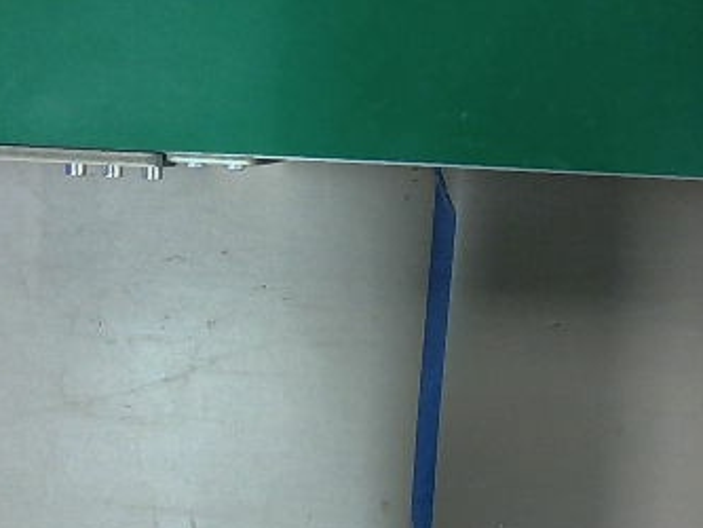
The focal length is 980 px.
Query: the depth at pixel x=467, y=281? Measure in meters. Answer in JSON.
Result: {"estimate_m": 0.436}
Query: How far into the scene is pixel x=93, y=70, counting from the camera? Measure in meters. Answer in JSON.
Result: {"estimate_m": 0.360}
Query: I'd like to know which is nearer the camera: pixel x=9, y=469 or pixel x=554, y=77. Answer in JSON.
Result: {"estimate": "pixel x=554, y=77"}
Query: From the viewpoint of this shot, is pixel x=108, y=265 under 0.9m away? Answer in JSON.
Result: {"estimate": true}
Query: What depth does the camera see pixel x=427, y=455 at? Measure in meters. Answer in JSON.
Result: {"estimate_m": 0.446}
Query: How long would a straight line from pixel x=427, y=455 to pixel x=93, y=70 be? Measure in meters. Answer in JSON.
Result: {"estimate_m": 0.220}
